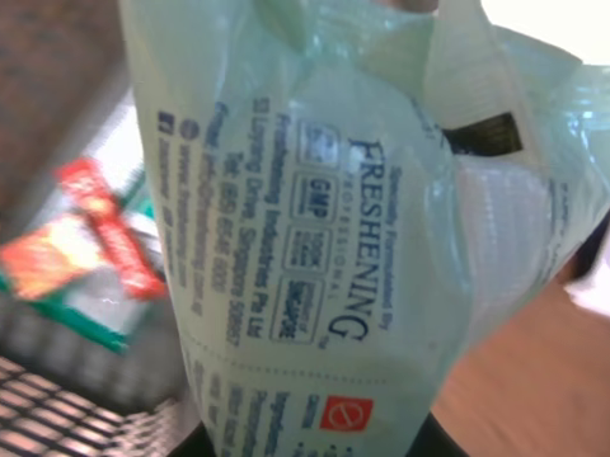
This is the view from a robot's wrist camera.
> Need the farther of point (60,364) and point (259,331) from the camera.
I'd go with point (60,364).
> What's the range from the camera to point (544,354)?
Looks like 0.522 m.
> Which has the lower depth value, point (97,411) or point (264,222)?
Going with point (264,222).
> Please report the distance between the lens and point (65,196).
That's 0.415 m.
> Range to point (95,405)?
0.393 m from the camera.
